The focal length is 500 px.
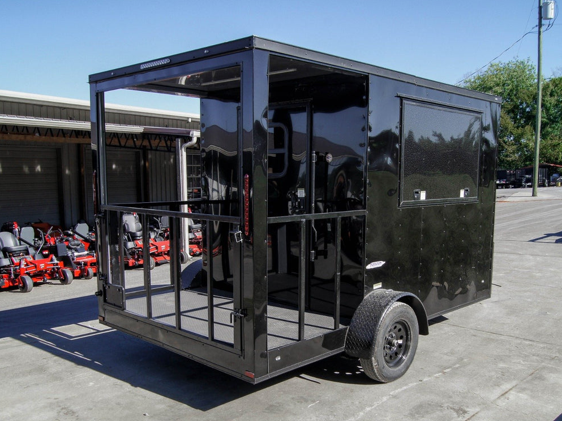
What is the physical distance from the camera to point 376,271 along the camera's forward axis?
15.1ft

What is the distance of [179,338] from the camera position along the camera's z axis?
4132 millimetres

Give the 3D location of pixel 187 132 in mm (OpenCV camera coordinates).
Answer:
(-2260, -1879, 12068)

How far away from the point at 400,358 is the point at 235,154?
8.79ft

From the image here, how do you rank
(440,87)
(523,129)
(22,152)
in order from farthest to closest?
(523,129), (22,152), (440,87)

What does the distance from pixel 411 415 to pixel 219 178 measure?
10.6 ft

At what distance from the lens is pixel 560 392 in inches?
171

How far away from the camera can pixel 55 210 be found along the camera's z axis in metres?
14.1

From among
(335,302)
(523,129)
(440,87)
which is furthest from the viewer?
(523,129)

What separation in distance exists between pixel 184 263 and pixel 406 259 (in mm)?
7655

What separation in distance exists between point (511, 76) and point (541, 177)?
906 centimetres

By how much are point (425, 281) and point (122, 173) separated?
1250 cm

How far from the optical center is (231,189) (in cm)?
570

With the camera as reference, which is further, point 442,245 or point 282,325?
point 442,245

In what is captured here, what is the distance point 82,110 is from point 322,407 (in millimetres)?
11143

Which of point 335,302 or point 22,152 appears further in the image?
point 22,152

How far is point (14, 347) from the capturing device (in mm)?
5616

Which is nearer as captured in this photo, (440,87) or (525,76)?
(440,87)

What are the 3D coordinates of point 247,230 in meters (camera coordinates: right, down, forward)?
(-0.23, 0.14, 3.45)

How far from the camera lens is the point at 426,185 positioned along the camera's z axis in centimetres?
511

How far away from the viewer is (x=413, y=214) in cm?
496

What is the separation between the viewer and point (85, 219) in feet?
47.7

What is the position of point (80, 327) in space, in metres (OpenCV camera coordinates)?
(-2.56, 1.50, 6.40)
